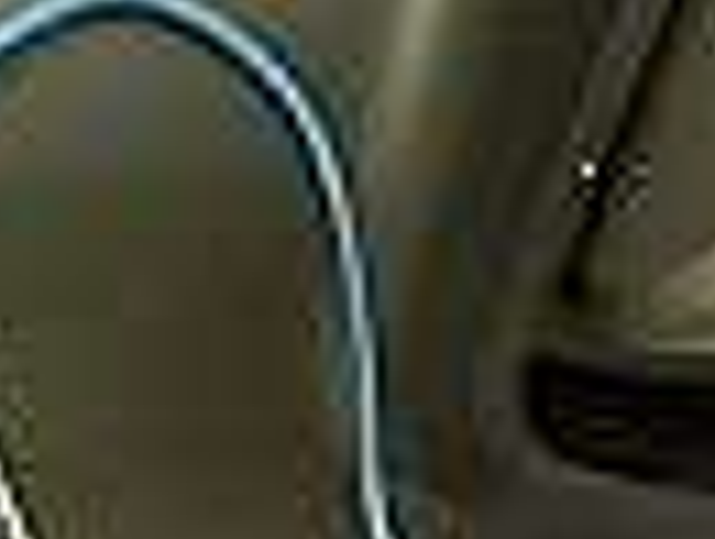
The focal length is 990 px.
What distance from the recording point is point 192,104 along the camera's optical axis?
7.99 inches

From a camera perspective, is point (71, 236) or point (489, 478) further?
point (489, 478)

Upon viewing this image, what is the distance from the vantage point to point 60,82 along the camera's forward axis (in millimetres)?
191

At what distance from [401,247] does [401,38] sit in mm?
47

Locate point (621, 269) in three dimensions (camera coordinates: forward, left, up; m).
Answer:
(0.209, -0.055, 0.000)

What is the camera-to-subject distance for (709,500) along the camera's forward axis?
0.26 meters

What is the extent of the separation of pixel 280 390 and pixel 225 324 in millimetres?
22

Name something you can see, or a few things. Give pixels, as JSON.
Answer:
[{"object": "blue cable", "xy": [291, 93]}]

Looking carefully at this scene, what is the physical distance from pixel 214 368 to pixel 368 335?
0.118ft

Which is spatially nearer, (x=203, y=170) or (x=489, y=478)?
(x=203, y=170)

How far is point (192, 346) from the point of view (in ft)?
0.71

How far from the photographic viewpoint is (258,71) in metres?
0.20

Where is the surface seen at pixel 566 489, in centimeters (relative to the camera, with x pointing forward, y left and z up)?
(24.2, -5.0, -5.3)

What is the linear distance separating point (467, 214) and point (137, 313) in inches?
3.02

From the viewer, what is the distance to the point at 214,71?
7.98 inches

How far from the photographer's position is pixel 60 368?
0.677 ft

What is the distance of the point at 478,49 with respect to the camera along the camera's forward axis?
0.724 feet
